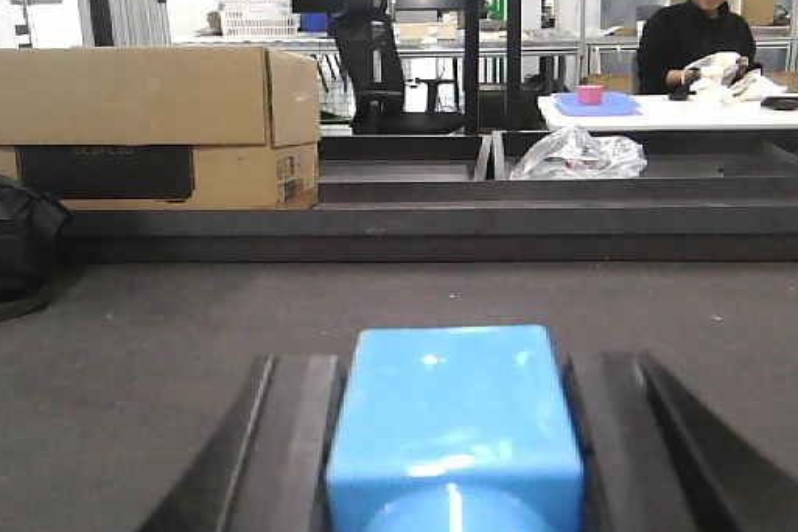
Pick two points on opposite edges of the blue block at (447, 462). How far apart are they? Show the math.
True size ≈ 2.7 cm
Endpoints: (329, 462), (581, 462)
Apparent size = 581 - 329 = 252 px
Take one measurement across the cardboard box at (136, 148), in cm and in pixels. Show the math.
True size ≈ 21.1 cm
Endpoints: (136, 49), (136, 207)
Apparent size = 207 - 49 = 158 px
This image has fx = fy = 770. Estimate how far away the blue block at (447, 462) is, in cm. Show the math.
Distance from the camera = focal length · true size / apparent size = 770 · 2.7 / 252 = 8.2 cm
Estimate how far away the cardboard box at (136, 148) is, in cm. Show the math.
Distance from the camera = focal length · true size / apparent size = 770 · 21.1 / 158 = 102.8 cm
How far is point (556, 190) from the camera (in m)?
1.275
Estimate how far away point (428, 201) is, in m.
1.266
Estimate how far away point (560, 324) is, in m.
0.842
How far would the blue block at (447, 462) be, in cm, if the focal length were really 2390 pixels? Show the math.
Distance from the camera = focal length · true size / apparent size = 2390 · 2.7 / 252 = 25.6 cm
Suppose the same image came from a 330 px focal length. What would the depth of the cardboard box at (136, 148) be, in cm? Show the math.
Distance from the camera = focal length · true size / apparent size = 330 · 21.1 / 158 = 44.1 cm
